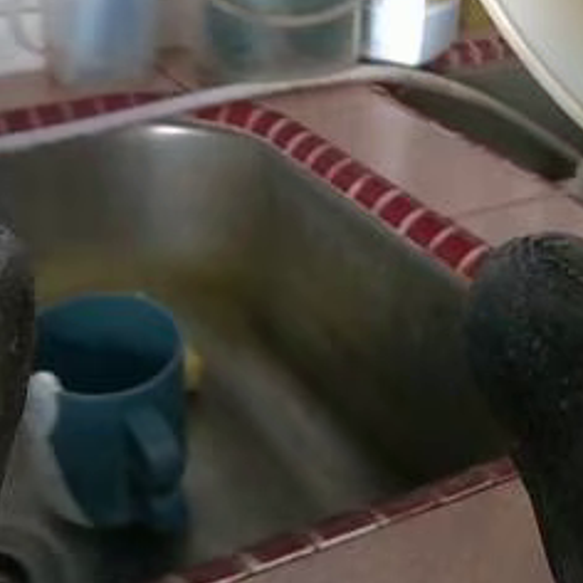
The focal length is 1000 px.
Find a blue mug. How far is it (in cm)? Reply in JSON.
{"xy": [104, 408], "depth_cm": 42.6}
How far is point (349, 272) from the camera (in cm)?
47.8
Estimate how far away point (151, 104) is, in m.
0.557
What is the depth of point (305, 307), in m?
0.519
